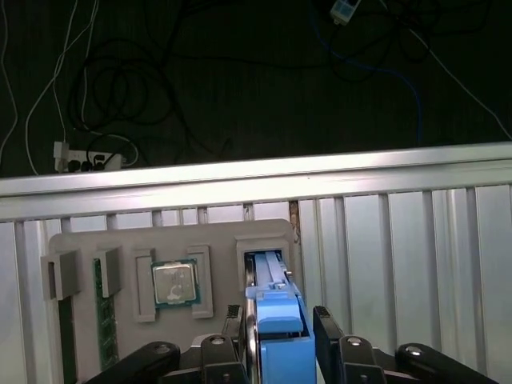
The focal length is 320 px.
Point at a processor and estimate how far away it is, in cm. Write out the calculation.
Location: (175, 282)
Endpoints: (173, 261), (178, 305)
Apparent span = sqrt((178 - 173)**2 + (305 - 261)**2) = 44 px
Real span ~ 3.7 cm
Depth = focal length * real span / apparent span = 320 * 3.7 / 44 = 26.9 cm
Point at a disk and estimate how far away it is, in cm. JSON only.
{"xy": [271, 276], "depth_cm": 17.8}
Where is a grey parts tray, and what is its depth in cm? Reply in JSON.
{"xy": [80, 248], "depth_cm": 26.5}
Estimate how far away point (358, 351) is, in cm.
10.1
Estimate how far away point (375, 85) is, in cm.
112.7
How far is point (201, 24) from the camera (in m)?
1.10
